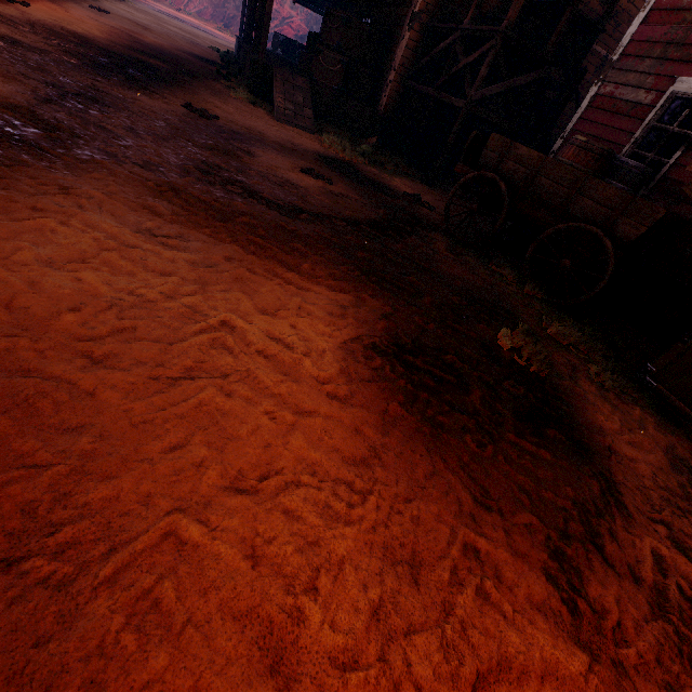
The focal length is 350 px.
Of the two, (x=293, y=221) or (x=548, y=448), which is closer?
(x=548, y=448)

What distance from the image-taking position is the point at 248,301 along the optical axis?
8.74ft

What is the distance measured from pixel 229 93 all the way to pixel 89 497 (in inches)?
446

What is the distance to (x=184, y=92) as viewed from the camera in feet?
25.3

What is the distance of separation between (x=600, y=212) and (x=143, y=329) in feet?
18.4

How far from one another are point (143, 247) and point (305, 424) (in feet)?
6.55

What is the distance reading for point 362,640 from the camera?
132 centimetres

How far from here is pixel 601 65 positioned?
39.9 feet

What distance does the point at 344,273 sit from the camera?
366 cm

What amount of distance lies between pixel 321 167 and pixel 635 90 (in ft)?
19.3

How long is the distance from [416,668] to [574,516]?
57.7 inches

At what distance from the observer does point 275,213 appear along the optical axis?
423 centimetres

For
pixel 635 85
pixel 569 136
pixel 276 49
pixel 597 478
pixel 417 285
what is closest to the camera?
pixel 597 478

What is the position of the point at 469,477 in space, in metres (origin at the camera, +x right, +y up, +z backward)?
(0.76, -0.81, -2.12)

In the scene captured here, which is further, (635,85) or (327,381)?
(635,85)

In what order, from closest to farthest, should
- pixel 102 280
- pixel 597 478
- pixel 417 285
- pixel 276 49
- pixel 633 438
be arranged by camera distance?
pixel 102 280 < pixel 597 478 < pixel 633 438 < pixel 417 285 < pixel 276 49

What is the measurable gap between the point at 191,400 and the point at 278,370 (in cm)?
57

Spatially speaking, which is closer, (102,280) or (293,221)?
(102,280)

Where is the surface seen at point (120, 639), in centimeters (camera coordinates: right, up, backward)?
(-71, -93, -110)

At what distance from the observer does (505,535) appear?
6.15 ft

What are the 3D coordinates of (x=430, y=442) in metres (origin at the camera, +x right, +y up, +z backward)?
(0.55, -0.62, -2.23)

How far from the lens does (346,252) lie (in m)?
4.09

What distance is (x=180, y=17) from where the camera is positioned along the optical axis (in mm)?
31172
